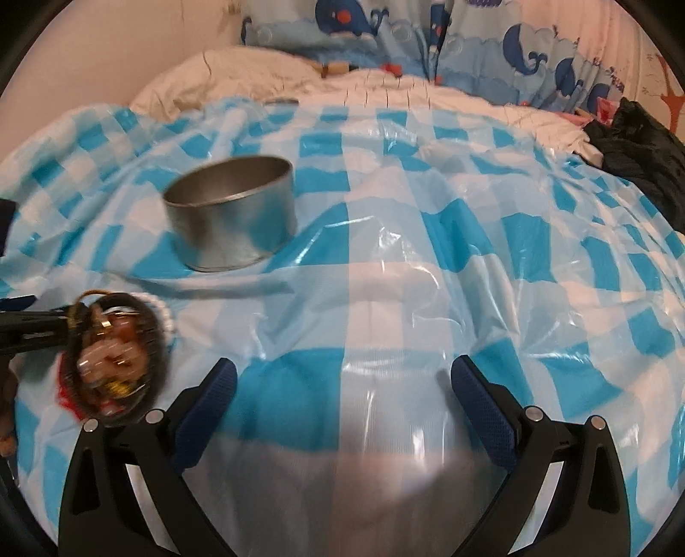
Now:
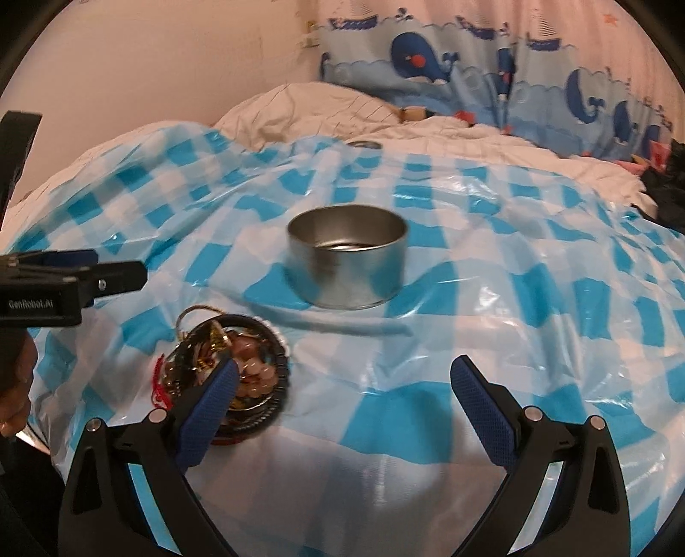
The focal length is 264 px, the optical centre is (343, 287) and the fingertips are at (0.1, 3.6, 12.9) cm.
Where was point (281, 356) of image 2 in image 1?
[150, 331]
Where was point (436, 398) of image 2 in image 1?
[322, 365]
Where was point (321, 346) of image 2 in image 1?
[202, 316]
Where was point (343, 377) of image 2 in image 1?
[226, 348]
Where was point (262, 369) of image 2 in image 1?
[139, 349]
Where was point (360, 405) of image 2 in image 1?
[241, 380]
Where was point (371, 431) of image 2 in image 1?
[252, 411]
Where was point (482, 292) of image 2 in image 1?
[380, 233]
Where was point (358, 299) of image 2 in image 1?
[236, 256]
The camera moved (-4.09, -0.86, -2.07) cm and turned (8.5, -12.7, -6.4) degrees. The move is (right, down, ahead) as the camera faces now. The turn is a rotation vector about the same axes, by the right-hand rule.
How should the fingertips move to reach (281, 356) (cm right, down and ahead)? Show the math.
Same point in image 1: (150, 331)
Lens distortion: too large to triangulate
Depth ≈ 15.0 cm
Right of the camera ≈ -3.7 cm
Down from the camera ≈ 4.1 cm
From the fingertips = (right, down, depth) − fingertips = (-3.7, 4.1, 15.0) − (0.1, 3.6, 12.9) = (-3.8, 0.5, 2.1) cm
Between the fingers? no
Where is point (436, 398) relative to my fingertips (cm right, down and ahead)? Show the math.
Same point in image 1: (322, 365)
Lens distortion: too large to triangulate
Depth ≈ 13.2 cm
Right of the camera ≈ 5.2 cm
Down from the camera ≈ 6.2 cm
From the fingertips = (right, down, depth) − fingertips = (5.2, 6.2, 13.2) − (0.1, 3.6, 12.9) = (5.1, 2.6, 0.3) cm
Between the fingers? no
